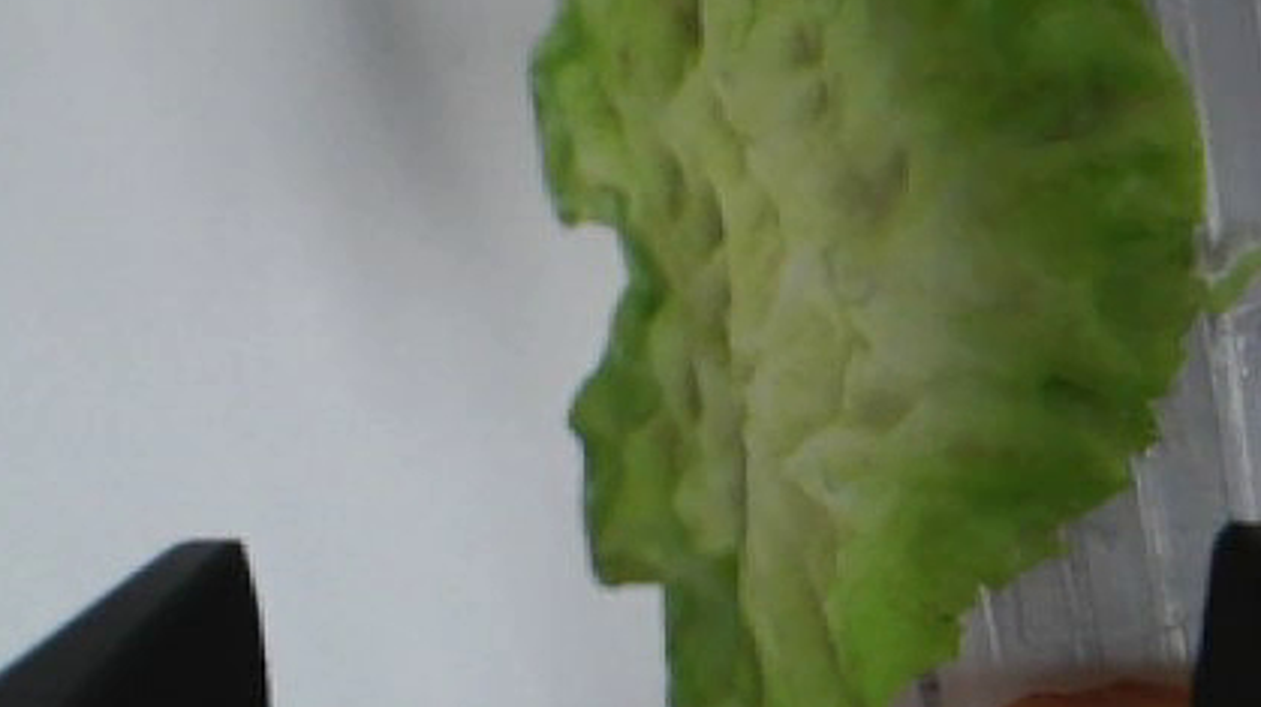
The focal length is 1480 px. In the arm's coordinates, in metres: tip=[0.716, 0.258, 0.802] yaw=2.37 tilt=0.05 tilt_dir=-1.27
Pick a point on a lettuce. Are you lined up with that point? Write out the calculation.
Lettuce: at (871, 314)
Spot straight below the gripper: (724, 637)
Gap right in the picture ~ 0.015 m
Gap up in the picture ~ 0.008 m
Picture right, in the arm's axes = (cos(yaw), sin(yaw)) = (cos(2.37), sin(2.37)) = (-0.717, 0.697)
Picture up, in the arm's axes = (-sin(yaw), cos(yaw)) = (-0.697, -0.717)
Move = gap right * picture right + gap up * picture up = 0.015 * (-0.717, 0.697) + 0.008 * (-0.697, -0.717) = (-0.016, 0.005) m
Target = tip + move = (0.716, 0.258) + (-0.016, 0.005) = (0.700, 0.263) m
Distance to move = sqrt((-0.016)**2 + 0.005**2) = 0.017 m
Lined up (within 0.02 m)? 0.017 < 0.02, so yes
